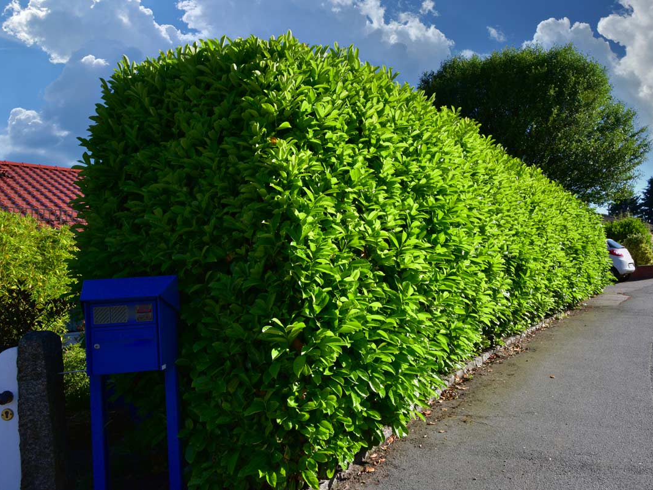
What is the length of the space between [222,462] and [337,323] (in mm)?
1163

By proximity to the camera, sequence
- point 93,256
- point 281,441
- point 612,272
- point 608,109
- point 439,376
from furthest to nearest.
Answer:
point 608,109 → point 612,272 → point 439,376 → point 93,256 → point 281,441

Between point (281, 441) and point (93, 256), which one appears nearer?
point (281, 441)

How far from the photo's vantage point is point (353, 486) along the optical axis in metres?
3.73

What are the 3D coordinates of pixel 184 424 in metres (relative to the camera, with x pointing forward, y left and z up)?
(3.61, 0.99, -1.25)

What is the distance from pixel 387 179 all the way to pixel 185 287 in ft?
5.96

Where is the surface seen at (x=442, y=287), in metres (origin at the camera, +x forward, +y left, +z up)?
(4.97, -1.13, -0.41)

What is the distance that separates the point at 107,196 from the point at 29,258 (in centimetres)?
362

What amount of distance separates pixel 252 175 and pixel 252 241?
45cm

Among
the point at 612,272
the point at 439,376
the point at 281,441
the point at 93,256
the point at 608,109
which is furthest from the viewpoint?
the point at 608,109

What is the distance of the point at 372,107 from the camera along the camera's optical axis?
4237mm

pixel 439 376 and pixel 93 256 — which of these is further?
pixel 439 376

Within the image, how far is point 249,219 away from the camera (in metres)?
3.32

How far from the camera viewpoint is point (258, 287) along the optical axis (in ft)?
11.2

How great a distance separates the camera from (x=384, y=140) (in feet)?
14.5

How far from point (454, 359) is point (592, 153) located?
23.2 metres

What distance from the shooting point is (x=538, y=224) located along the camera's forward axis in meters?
8.97

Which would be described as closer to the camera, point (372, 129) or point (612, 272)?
point (372, 129)

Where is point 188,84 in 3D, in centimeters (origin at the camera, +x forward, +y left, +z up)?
(396, 106, 123)

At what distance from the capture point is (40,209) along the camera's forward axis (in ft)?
42.3

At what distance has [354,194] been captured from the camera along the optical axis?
12.6 feet

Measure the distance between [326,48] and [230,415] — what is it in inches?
115

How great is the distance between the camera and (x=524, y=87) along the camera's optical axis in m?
24.3
